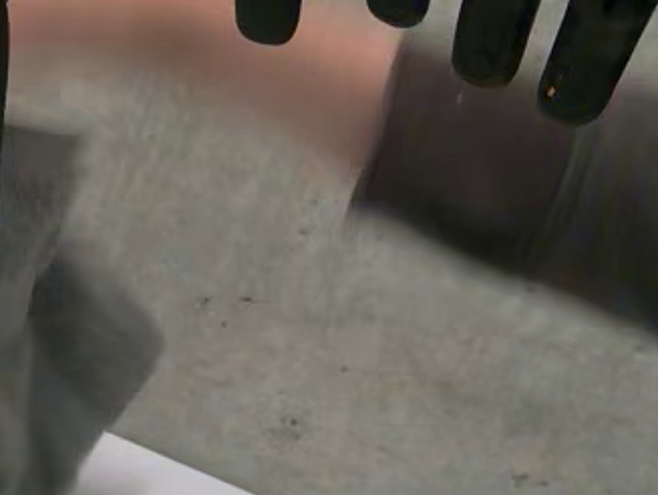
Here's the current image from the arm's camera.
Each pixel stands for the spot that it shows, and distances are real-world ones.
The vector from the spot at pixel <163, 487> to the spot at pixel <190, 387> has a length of 3.8 in.
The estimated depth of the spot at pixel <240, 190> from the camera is 27.6 in.
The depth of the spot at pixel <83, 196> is 28.2 in.
